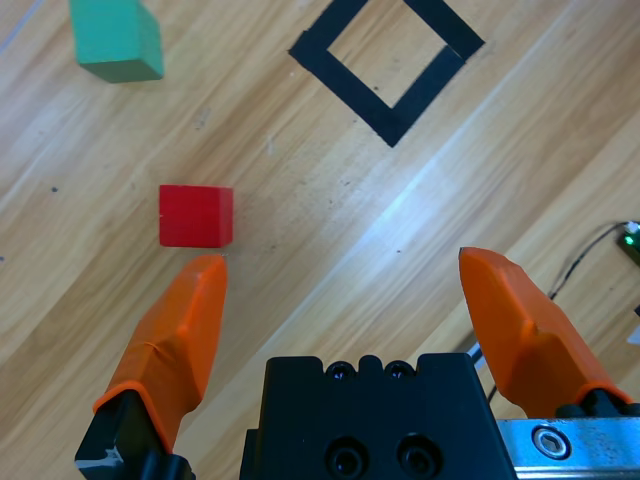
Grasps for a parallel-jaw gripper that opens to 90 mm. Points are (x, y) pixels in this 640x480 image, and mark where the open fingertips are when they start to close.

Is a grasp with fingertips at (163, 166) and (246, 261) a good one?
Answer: Yes

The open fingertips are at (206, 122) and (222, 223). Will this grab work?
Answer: No

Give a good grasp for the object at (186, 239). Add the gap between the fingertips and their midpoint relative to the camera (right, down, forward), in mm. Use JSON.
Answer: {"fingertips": [[141, 210], [263, 222]], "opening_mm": 87, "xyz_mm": [-83, -19, 281]}

